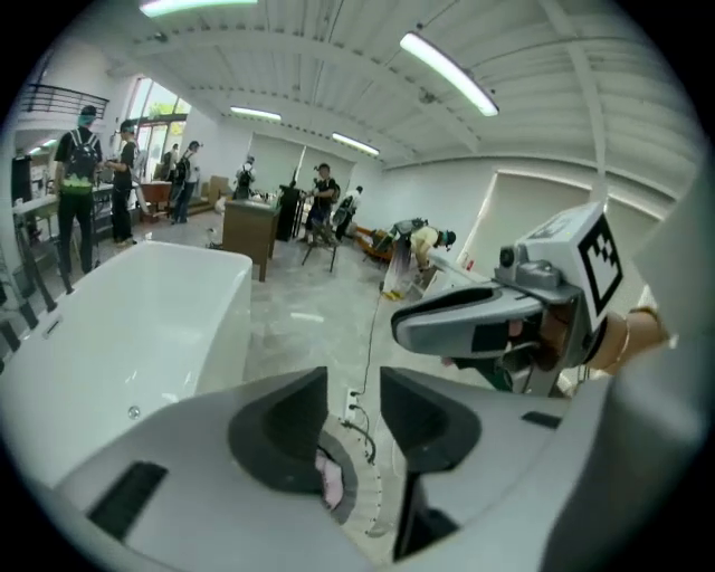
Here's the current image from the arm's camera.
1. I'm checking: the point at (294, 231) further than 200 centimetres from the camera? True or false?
True.
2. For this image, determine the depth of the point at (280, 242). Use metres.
Roughly 2.930 metres.
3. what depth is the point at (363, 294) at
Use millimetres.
Roughly 2210 millimetres.
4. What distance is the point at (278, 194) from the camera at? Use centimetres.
Roughly 153.7 centimetres.
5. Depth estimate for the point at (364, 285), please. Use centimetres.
Roughly 248.3 centimetres.
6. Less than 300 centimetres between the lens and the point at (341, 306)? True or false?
True.
